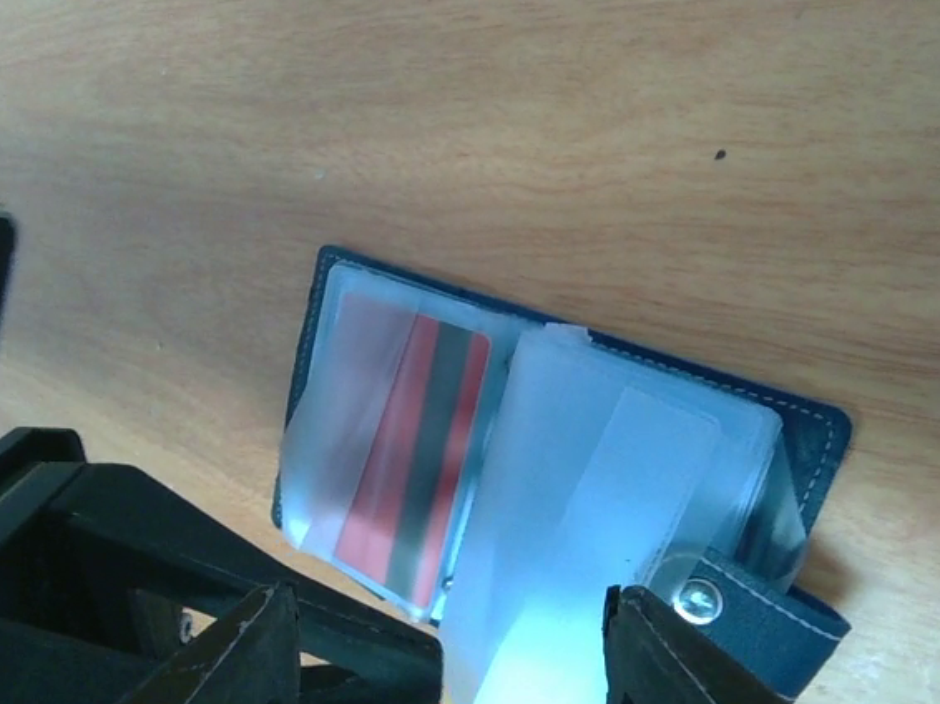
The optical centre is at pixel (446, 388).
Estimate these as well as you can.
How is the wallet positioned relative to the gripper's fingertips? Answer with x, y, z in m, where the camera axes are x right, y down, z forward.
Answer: (0.012, -0.015, 0.078)
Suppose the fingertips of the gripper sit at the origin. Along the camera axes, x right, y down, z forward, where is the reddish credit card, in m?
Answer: (-0.015, 0.006, 0.101)
